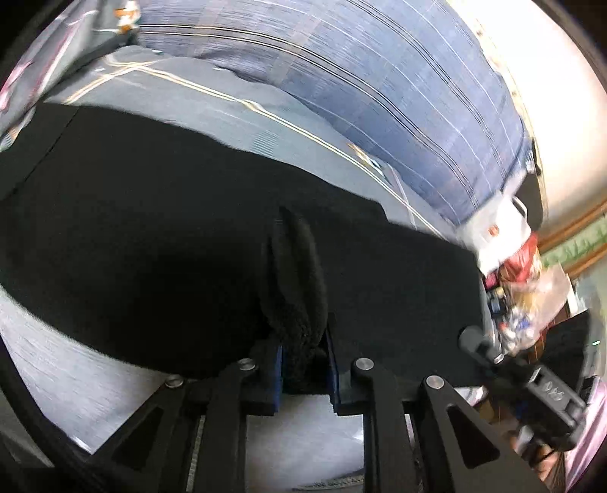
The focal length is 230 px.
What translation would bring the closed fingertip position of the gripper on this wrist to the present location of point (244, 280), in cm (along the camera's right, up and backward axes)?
(-3.4, 2.3, -0.7)

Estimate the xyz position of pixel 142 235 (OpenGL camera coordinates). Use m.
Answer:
(-0.093, 0.014, -0.114)

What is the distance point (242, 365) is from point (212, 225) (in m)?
0.096

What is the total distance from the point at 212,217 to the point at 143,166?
70mm

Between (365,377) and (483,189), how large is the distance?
75.9cm

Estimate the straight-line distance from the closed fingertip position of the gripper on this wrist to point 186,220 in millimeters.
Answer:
94

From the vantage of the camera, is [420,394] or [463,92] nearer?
[420,394]

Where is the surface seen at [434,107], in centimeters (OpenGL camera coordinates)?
(28.9, 33.2, -36.7)

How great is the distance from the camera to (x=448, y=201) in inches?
22.10

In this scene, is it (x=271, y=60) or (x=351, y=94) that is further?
(x=351, y=94)

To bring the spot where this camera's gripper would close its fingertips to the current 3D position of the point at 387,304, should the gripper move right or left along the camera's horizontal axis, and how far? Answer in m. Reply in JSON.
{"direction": "right", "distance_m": 0.065}

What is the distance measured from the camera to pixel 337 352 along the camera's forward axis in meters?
0.091

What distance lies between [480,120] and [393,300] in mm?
590

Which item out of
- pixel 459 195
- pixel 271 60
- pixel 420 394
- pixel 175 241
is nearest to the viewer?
pixel 420 394

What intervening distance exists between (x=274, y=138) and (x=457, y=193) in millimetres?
558

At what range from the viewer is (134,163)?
127 millimetres

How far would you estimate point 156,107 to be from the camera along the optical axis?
0.175 meters

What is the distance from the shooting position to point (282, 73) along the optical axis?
0.306m

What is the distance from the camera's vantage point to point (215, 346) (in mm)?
115

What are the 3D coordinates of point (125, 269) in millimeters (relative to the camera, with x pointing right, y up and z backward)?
(-97, -5, -102)

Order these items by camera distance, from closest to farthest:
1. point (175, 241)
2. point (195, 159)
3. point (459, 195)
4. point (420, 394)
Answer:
1. point (420, 394)
2. point (175, 241)
3. point (195, 159)
4. point (459, 195)

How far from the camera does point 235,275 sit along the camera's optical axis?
136 millimetres

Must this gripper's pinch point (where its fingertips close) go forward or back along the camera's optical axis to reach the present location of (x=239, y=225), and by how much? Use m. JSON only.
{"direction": "forward", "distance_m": 0.022}

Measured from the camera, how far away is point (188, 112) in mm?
194

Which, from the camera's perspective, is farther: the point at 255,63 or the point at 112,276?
the point at 255,63

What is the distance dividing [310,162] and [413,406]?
26.2 centimetres

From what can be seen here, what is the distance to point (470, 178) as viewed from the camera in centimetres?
50.7
